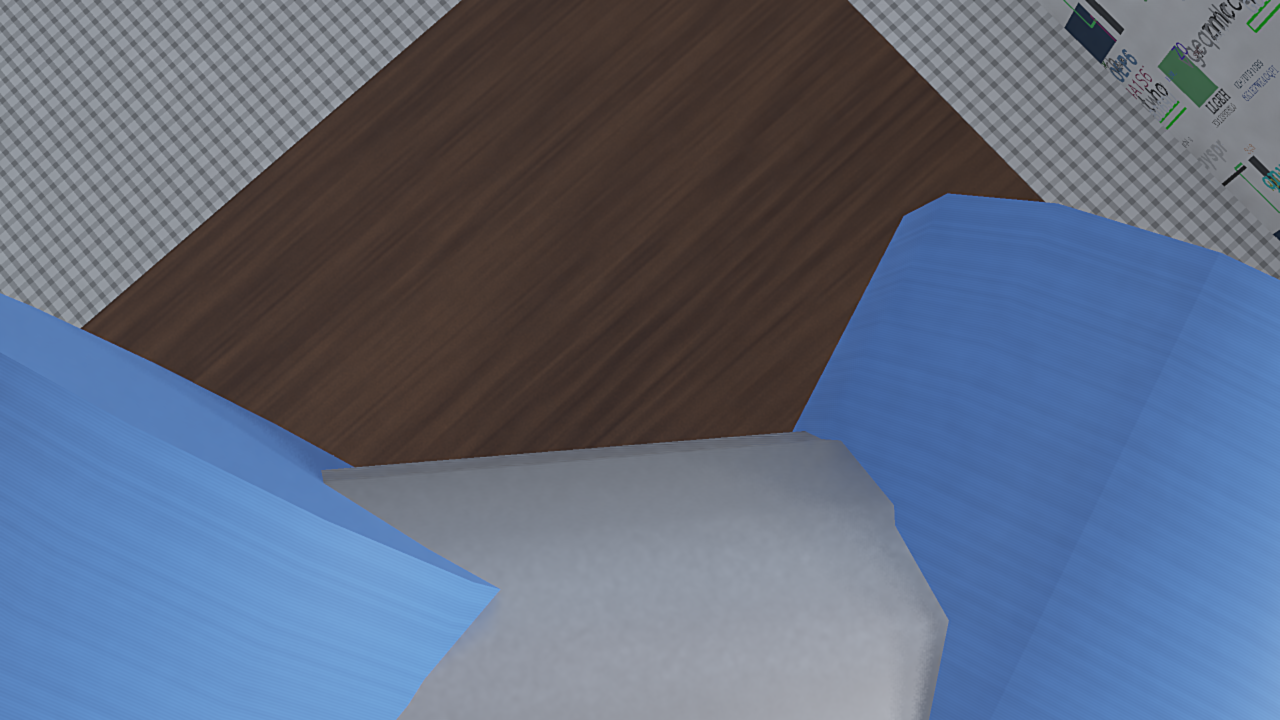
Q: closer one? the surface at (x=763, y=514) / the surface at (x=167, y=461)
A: the surface at (x=167, y=461)
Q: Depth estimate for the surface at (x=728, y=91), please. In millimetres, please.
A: 616 mm
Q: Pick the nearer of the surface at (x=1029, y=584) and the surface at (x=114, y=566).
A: the surface at (x=114, y=566)
